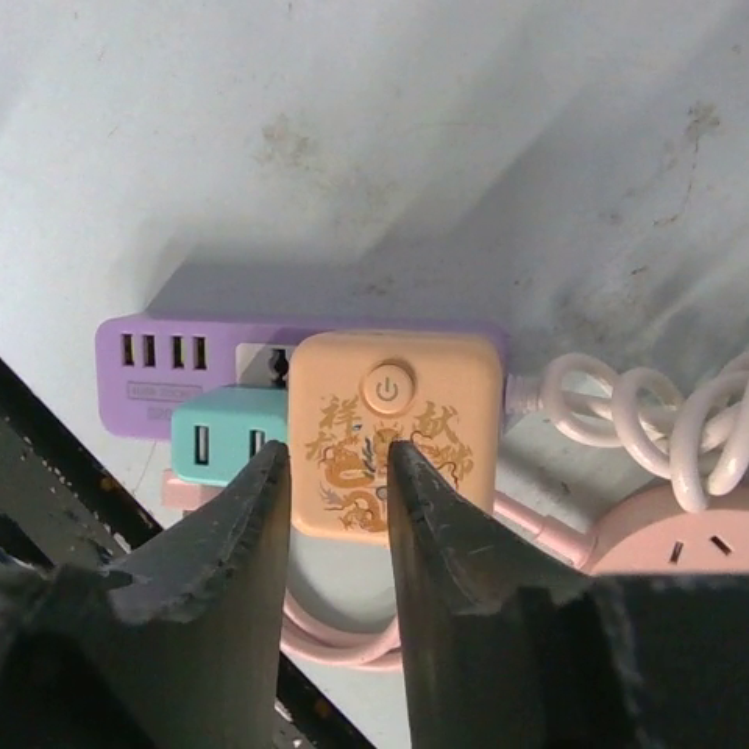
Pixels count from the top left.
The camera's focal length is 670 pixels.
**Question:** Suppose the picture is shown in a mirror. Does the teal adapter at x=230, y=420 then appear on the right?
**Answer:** yes

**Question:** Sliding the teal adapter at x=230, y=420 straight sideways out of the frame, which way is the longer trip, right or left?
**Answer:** right

